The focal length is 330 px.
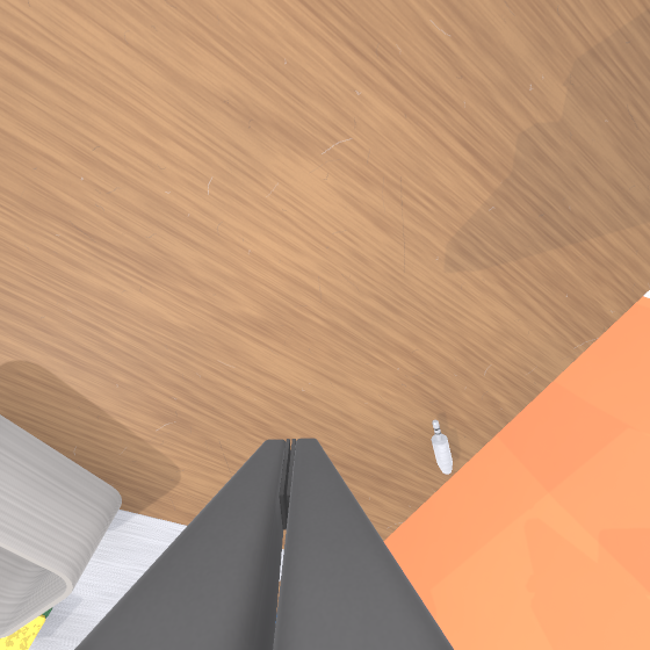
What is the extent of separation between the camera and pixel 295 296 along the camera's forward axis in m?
0.155

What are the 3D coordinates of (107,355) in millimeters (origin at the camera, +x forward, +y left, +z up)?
(161, 108, -15)

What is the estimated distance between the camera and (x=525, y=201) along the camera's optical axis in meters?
0.145

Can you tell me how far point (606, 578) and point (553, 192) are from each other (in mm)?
426

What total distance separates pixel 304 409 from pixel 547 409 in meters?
0.465

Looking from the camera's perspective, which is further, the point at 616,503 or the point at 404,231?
the point at 616,503

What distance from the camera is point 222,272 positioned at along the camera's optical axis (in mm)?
149

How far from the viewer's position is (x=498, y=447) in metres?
0.521

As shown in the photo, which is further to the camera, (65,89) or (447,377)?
(447,377)

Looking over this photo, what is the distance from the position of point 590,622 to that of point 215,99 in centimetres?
54.4

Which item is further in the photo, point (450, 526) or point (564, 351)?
point (450, 526)

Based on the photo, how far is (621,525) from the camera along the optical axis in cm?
35.2

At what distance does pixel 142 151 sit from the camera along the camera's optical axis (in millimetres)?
128

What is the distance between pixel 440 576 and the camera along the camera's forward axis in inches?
19.43

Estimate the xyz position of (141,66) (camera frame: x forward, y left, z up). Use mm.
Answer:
(118, 67, 93)

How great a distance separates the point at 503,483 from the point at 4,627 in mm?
541

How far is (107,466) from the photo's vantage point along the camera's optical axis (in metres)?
0.188
